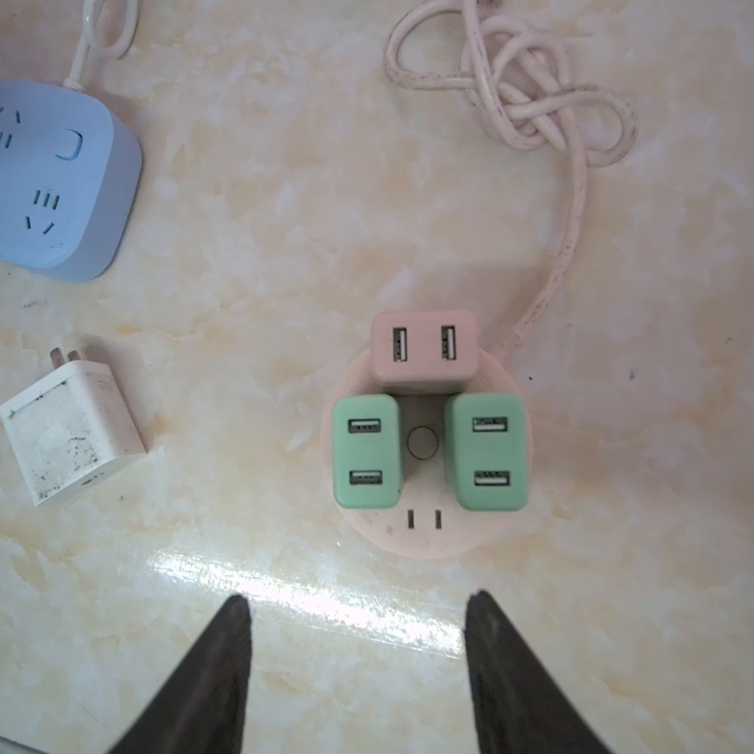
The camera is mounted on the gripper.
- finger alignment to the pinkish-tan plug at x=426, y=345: 1.0 inches to the right and 1.1 inches up
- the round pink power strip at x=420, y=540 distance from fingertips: 4.3 inches
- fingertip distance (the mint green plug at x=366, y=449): 2.7 inches
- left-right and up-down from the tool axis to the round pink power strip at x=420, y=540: 1.2 inches to the right and 2.5 inches down
